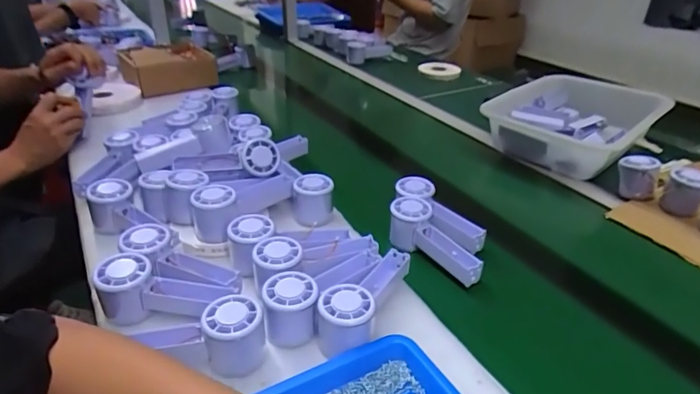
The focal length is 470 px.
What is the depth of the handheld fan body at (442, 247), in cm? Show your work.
Opposite edges: (389, 210), (483, 263)
Real size ≈ 14.6 cm
Apparent size = √((483 − 389)² + (263 − 210)²) = 108 px
Distance = focal length × real size / apparent size = 470 × 14.6 / 108 = 63.5 cm
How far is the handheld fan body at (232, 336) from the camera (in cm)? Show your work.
Opposite edges: (232, 294), (232, 377)
Real size ≈ 8.3 cm
Apparent size = 377 − 294 = 83 px
Distance = focal length × real size / apparent size = 470 × 8.3 / 83 = 47.0 cm
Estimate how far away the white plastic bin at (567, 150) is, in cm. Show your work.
Opposite edges: (480, 111), (673, 102)
Real size ≈ 38.4 cm
Apparent size = √((673 − 480)² + (111 − 102)²) = 193 px
Distance = focal length × real size / apparent size = 470 × 38.4 / 193 = 93.5 cm
